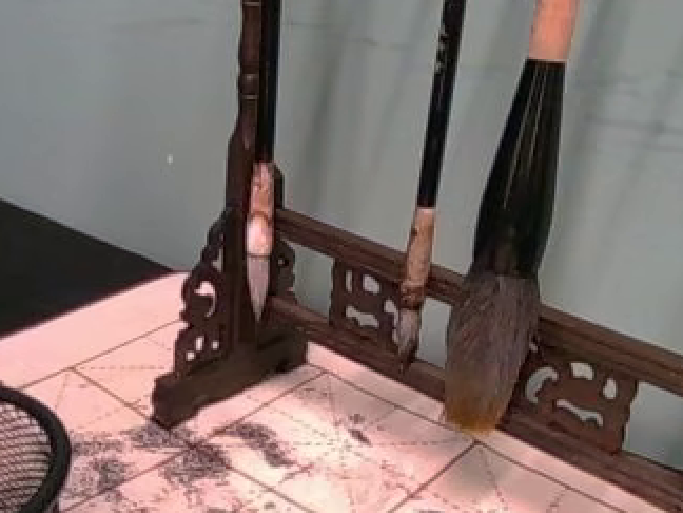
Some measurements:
**For this image, determine the depth of the spot at pixel x=458, y=102.**
17.2 inches.

**Is the spot at pixel x=481, y=359 nearer than 20 inches to the camera or not? (yes/no)**
Yes.

**Do you think the spot at pixel x=167, y=201 or the spot at pixel x=7, y=359 is closer to the camera?**
The spot at pixel x=7, y=359.

**Less than 40 inches between the lens and the spot at pixel x=424, y=402? (yes/no)**
Yes.

**Tell me the distance between the spot at pixel x=283, y=387 and the spot at pixel x=481, y=359.**
6.7 inches.

